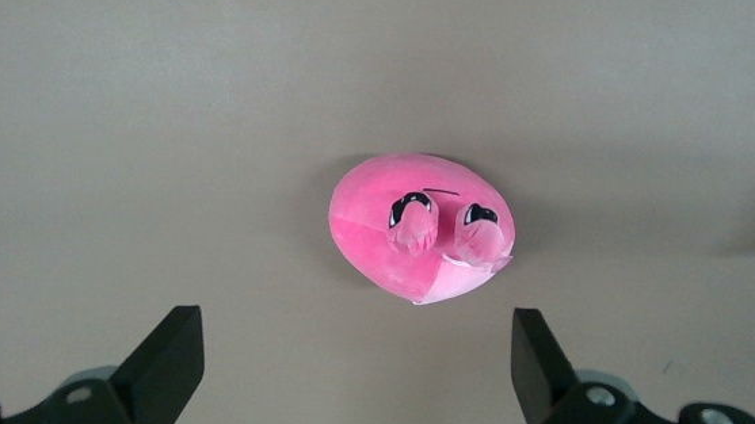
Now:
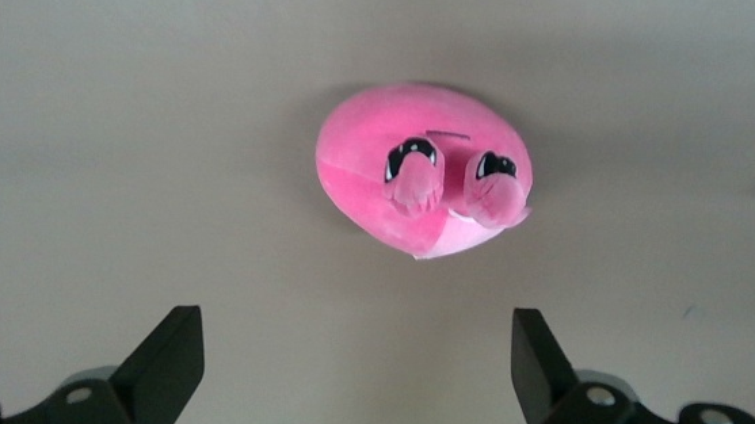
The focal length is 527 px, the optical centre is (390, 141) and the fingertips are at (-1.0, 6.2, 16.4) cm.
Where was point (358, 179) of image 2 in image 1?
[366, 229]
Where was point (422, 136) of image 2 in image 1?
[419, 191]
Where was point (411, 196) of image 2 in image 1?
[411, 236]
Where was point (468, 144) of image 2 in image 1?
[457, 199]
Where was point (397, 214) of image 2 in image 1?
[399, 256]
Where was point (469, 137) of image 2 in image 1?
[459, 194]
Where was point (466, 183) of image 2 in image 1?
[456, 229]
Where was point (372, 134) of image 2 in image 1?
[378, 192]
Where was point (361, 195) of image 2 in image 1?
[368, 244]
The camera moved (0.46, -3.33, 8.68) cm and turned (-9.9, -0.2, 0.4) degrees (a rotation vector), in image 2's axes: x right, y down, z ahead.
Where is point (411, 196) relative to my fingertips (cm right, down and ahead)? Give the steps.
Same point in image 1: (411, 236)
Lens distortion: small
With the camera's turn undone = (411, 236) rotated by (9.9, 0.2, -0.4) degrees = (413, 144)
Parallax in y = 144 − 196 = -52 px
Pixels from centre = 144 − 141 = 3 px
Depth = (focal length × move down − pixels from centre × move ahead) / parallax = (527 × (-3.33) − 3 × 8.68) / (-52) = (-1754.91 − 26.04) / (-52) = -1780.95 / (-52) = 34.2 cm
Right of the camera = (x − centre x) × depth / focal length = (411 − 390) × 34.2 / 527 = 1.4 cm
Down from the camera = (y − centre y) × depth / focal length = (196 − 141) × 34.2 / 527 = 3.6 cm
Offset = (right, down, depth) − fingertips = (1.4, 3.6, 34.2) − (-1.0, 6.2, 16.4) = (2.4, -2.6, 17.8) cm
Between the fingers? no
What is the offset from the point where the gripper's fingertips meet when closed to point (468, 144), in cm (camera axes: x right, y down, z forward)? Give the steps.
Same point in image 1: (457, 199)
Lens distortion: small
With the camera's turn undone = (457, 199) rotated by (9.9, 0.2, -0.4) degrees = (459, 107)
Parallax in y = 107 − 144 = -37 px
Pixels from centre = 107 − 141 = -34 px
Depth = (focal length × move down − pixels from centre × move ahead) / parallax = (527 × (-3.33) − (-34) × 8.68) / (-37) = (-1754.91 − (-295.12)) / (-37) = -1459.79 / (-37) = 39.5 cm
Right of the camera = (x − centre x) × depth / focal length = (468 − 390) × 39.5 / 527 = 5.8 cm
Down from the camera = (y − centre y) × depth / focal length = (144 − 141) × 39.5 / 527 = 0.2 cm
Offset = (right, down, depth) − fingertips = (5.8, 0.2, 39.5) − (-1.0, 6.2, 16.4) = (6.8, -6.0, 23.1) cm
Between the fingers? no
